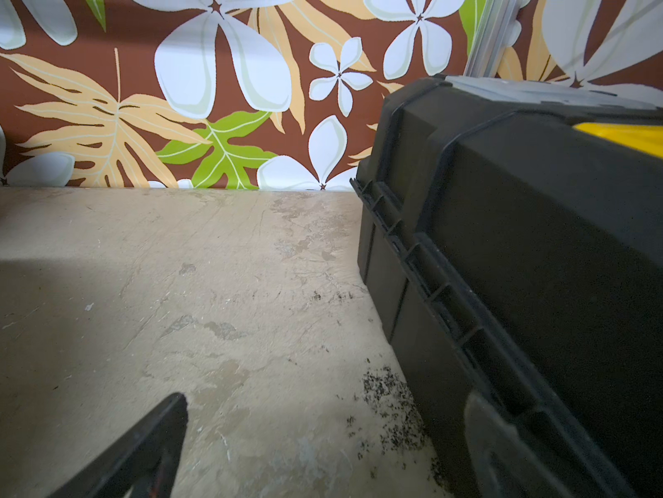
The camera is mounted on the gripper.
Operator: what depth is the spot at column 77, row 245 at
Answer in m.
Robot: 0.305 metres.
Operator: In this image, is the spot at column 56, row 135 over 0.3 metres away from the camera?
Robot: Yes.
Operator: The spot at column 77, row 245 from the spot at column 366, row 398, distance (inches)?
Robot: 13.6 inches.
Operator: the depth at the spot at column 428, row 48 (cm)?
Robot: 41.6 centimetres.
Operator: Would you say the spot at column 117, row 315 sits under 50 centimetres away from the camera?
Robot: Yes.
